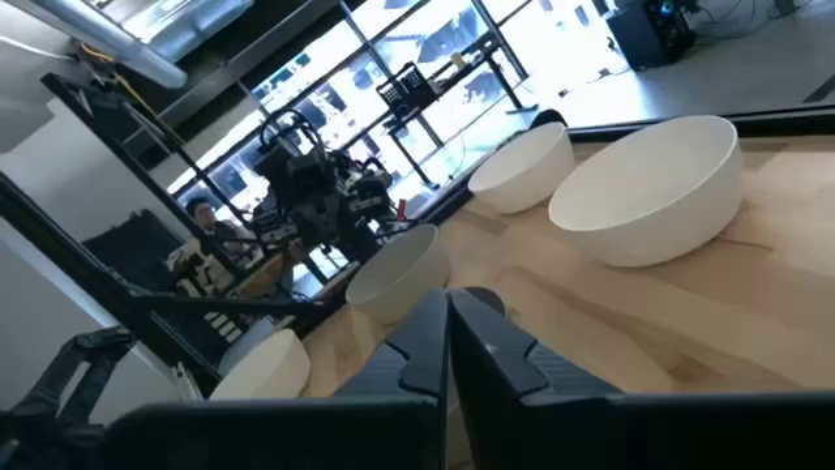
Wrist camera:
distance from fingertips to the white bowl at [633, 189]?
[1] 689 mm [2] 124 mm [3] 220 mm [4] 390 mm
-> 4
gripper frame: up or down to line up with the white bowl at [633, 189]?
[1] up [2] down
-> 2
